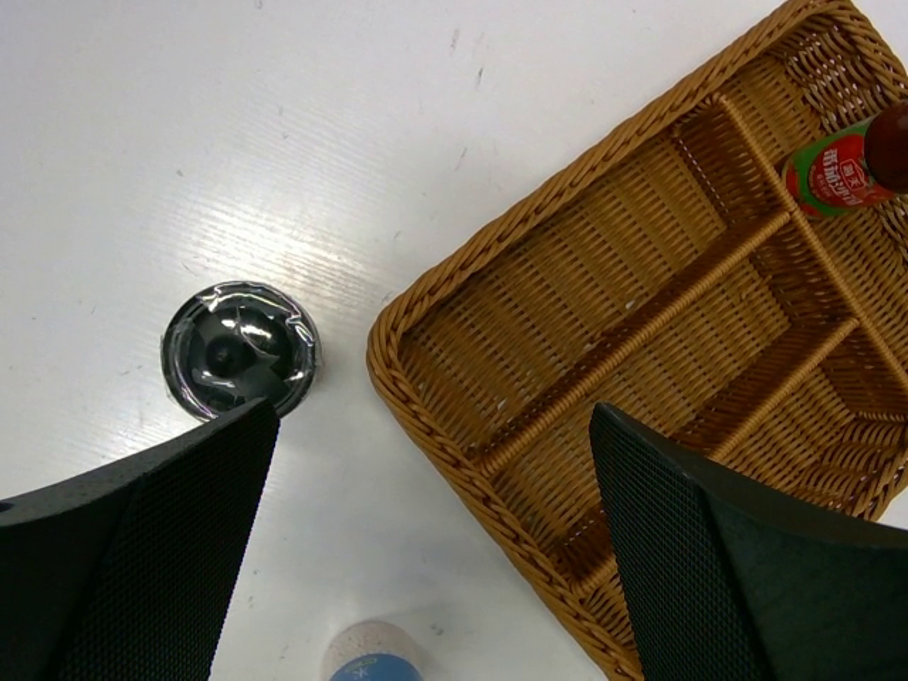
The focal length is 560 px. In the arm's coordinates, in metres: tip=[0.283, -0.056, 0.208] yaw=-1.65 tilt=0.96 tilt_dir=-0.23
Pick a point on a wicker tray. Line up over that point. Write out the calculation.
Wicker tray: at (660, 283)
Spot straight below the gripper: (384, 396)
Gap right in the picture ≈ 0.189 m
Gap up in the picture ≈ 0.076 m
Picture right, in the arm's axes = (cos(yaw), sin(yaw)) = (cos(-1.65), sin(-1.65)) = (-0.079, -0.997)
Picture up, in the arm's axes = (-sin(yaw), cos(yaw)) = (0.997, -0.079)
Move = gap right * picture right + gap up * picture up = 0.189 * (-0.079, -0.997) + 0.076 * (0.997, -0.079) = (0.061, -0.194) m
New position = tip + move = (0.283, -0.056) + (0.061, -0.194) = (0.344, -0.250) m
Length of the move = sqrt(0.061^2 + (-0.194)^2) = 0.203 m
Lined up to begin with (within 0.02 m)? 0.203 >= 0.02, so no
